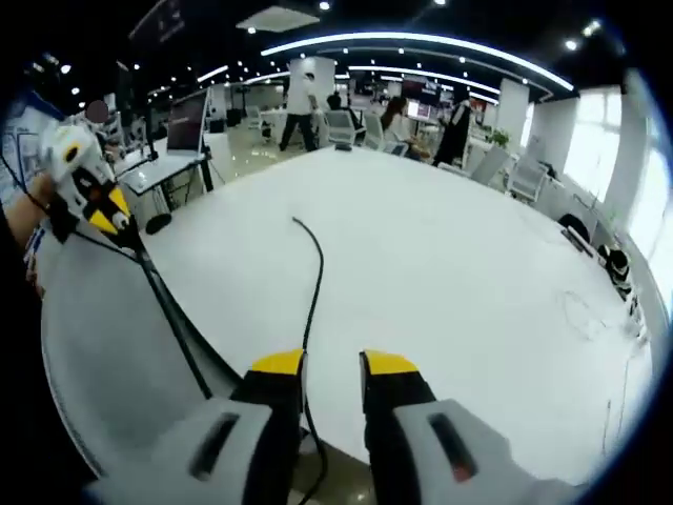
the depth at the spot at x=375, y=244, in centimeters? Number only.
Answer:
47.1
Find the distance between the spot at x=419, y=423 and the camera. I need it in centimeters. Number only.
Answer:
4.7
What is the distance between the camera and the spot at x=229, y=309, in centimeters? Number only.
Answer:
33.5
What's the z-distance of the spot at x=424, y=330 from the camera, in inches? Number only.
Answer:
12.3
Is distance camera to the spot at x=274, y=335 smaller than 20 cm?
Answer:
No.
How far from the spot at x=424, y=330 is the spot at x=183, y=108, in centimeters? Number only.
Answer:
99.9
